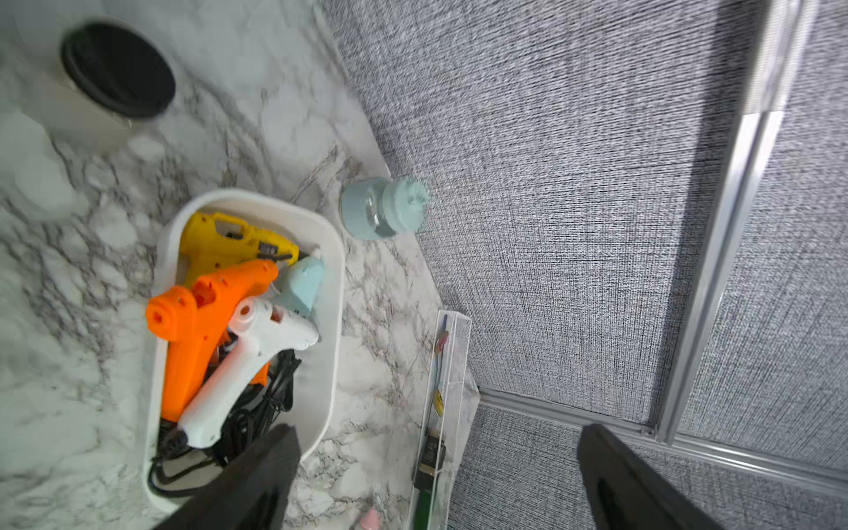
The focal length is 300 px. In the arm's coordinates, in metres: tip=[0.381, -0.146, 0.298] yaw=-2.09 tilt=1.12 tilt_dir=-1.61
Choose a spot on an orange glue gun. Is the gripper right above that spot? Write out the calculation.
Orange glue gun: at (198, 322)
Where the gripper would land: (116, 332)
Offset right in the picture ≈ 0.019 m
Offset up in the picture ≈ 0.013 m
Picture right, in the arm's axes = (cos(yaw), sin(yaw)) = (cos(-2.09), sin(-2.09)) = (-0.496, -0.868)
Picture up, in the arm's axes = (-sin(yaw), cos(yaw)) = (0.868, -0.496)
Move = offset right · picture right + offset up · picture up = 0.019 · (-0.496, -0.868) + 0.013 · (0.868, -0.496) = (0.002, -0.023) m
New position = tip + move = (0.381, -0.146) + (0.002, -0.023) = (0.383, -0.169) m
Distance to move = √(0.002² + (-0.023)²) = 0.023 m
Lined up (within 0.02 m)? 0.023 ≥ 0.02, so no
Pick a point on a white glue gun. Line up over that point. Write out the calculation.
White glue gun: at (257, 348)
Where the gripper would land: (116, 332)
Offset right in the picture ≈ 0.059 m
Offset up in the picture ≈ -0.015 m
Picture right, in the arm's axes = (cos(yaw), sin(yaw)) = (cos(-2.09), sin(-2.09)) = (-0.496, -0.868)
Picture up, in the arm's axes = (-sin(yaw), cos(yaw)) = (0.868, -0.496)
Move = offset right · picture right + offset up · picture up = 0.059 · (-0.496, -0.868) + (-0.015) · (0.868, -0.496) = (-0.042, -0.044) m
New position = tip + move = (0.381, -0.146) + (-0.042, -0.044) = (0.339, -0.190) m
Distance to move = √((-0.042)² + (-0.044)²) = 0.061 m
Already lined up (within 0.02 m)? 0.061 ≥ 0.02, so no
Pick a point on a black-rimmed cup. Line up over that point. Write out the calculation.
Black-rimmed cup: at (117, 68)
Where the gripper would land: (116, 332)
Offset right in the picture ≈ -0.021 m
Offset up in the picture ≈ 0.149 m
Picture right, in the arm's axes = (cos(yaw), sin(yaw)) = (cos(-2.09), sin(-2.09)) = (-0.496, -0.868)
Picture up, in the arm's axes = (-sin(yaw), cos(yaw)) = (0.868, -0.496)
Move = offset right · picture right + offset up · picture up = -0.021 · (-0.496, -0.868) + 0.149 · (0.868, -0.496) = (0.140, -0.056) m
New position = tip + move = (0.381, -0.146) + (0.140, -0.056) = (0.521, -0.202) m
Distance to move = √(0.140² + (-0.056)²) = 0.151 m
Already lined up (within 0.02 m)? 0.151 ≥ 0.02, so no
